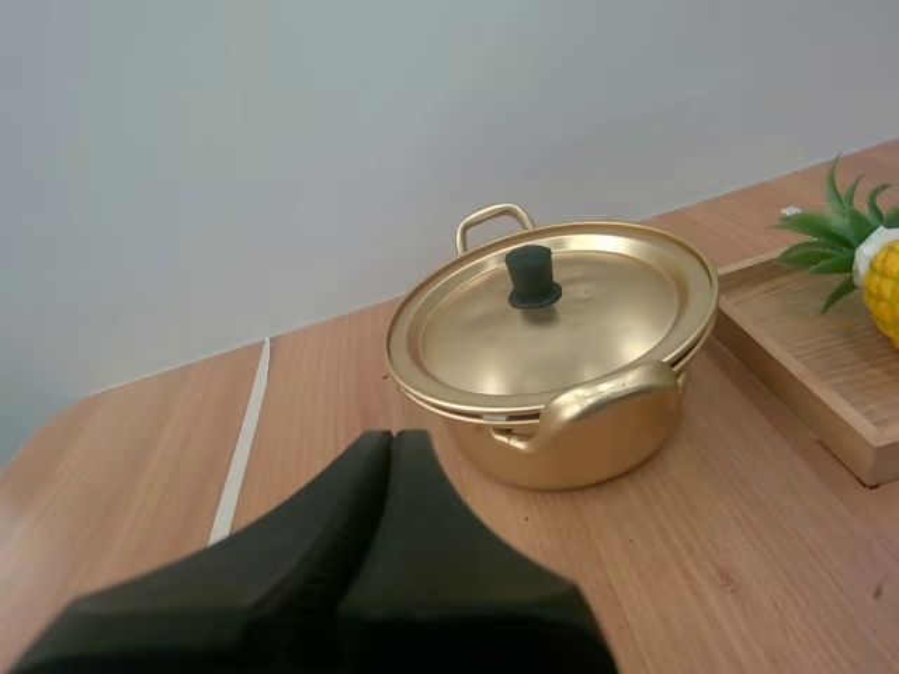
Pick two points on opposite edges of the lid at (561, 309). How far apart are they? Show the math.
Actual size ≈ 17.0 cm
Opposite edges: (392, 371), (703, 258)
Size in pixels = √((703 − 392)² + (371 − 258)²) = 331 px
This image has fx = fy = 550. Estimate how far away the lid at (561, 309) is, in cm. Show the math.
Depth = focal length × actual size / size in pixels = 550 × 17.0 / 331 = 28.2 cm
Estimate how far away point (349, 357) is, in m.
0.439
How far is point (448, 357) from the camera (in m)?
0.277
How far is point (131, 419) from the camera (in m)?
0.451
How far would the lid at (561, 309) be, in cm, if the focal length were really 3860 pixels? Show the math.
Depth = focal length × actual size / size in pixels = 3860 × 17.0 / 331 = 198.2 cm
